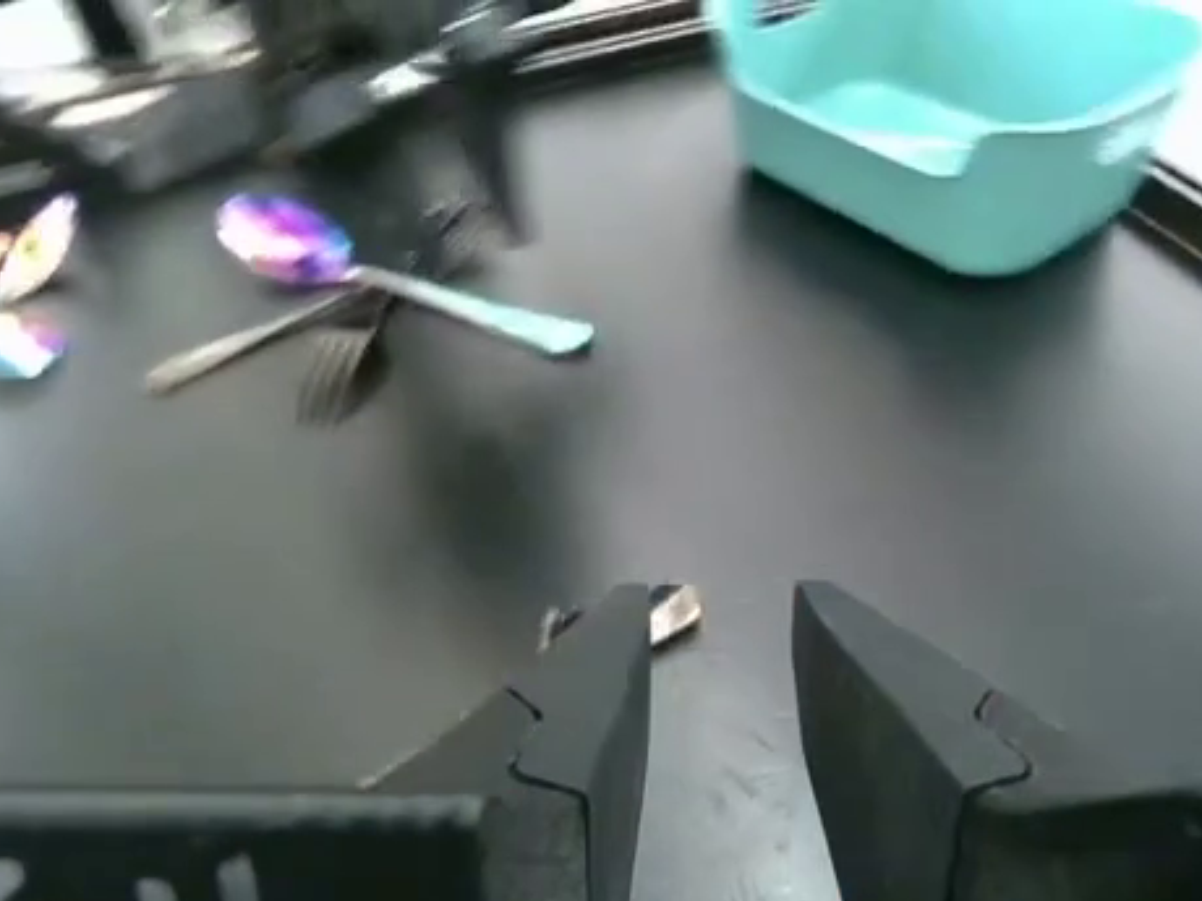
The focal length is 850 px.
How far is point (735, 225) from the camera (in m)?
0.428
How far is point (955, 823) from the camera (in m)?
0.062
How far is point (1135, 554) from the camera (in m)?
0.282
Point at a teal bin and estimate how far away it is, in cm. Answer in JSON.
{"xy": [955, 116], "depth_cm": 47.2}
